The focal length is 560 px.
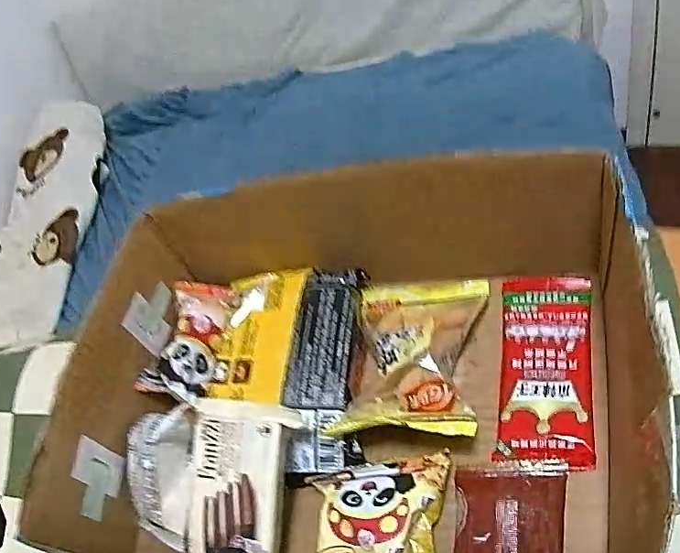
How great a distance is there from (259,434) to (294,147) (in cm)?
104.1

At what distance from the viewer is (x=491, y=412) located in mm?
329

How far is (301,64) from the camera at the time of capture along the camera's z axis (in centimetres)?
157.9

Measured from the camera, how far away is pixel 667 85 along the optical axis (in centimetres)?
150.2

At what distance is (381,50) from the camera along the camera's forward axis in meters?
1.523

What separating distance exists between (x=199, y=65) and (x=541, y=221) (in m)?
1.514

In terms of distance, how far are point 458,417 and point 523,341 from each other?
0.077 m

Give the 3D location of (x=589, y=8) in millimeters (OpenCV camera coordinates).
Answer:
(628, -780, 1341)

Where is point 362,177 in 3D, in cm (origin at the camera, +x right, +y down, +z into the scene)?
(1.3, -6.2, 34.9)

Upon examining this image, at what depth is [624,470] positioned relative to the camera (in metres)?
0.247

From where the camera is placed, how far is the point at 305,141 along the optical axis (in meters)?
1.287

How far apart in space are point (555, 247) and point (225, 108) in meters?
1.327

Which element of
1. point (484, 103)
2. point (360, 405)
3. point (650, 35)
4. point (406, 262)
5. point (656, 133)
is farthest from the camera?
point (656, 133)

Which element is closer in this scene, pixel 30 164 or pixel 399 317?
pixel 399 317

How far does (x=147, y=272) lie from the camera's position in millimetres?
417

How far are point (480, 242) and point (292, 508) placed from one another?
0.210 m

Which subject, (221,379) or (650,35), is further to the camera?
(650,35)

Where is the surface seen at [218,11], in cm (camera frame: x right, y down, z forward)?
(-37.9, -76.8, 148.5)

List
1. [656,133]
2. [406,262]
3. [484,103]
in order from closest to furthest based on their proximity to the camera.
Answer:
[406,262] < [484,103] < [656,133]

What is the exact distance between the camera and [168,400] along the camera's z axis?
1.358ft

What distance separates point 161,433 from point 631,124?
1.780 meters

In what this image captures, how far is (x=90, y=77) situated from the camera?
1647 millimetres
